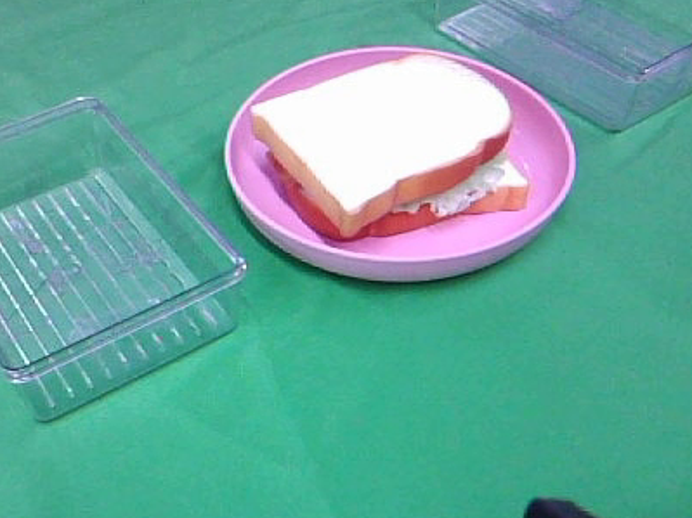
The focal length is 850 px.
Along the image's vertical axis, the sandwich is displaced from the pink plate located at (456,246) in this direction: up.
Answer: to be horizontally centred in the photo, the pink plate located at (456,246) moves left.
